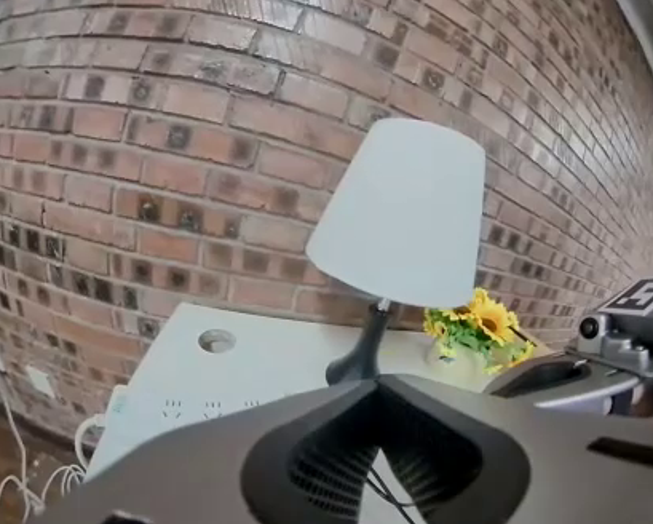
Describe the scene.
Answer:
A lamp with a pale shade and a dark base stands on a white surface in front of a brick wall. Yellow flowers sit nearby, and white cables lie at the lower left. Dark grey gripper parts fill the bottom of the view.
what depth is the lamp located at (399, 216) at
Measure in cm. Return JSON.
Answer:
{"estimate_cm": 20.2}
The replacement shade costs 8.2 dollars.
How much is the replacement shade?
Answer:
The replacement shade costs 8.2 dollars.
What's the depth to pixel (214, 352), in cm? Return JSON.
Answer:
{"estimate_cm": 35.3}
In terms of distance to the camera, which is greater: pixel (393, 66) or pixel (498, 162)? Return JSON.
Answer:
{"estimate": "pixel (498, 162)"}
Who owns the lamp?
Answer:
Can't tell from the photo.
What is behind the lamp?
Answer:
A brick wall.
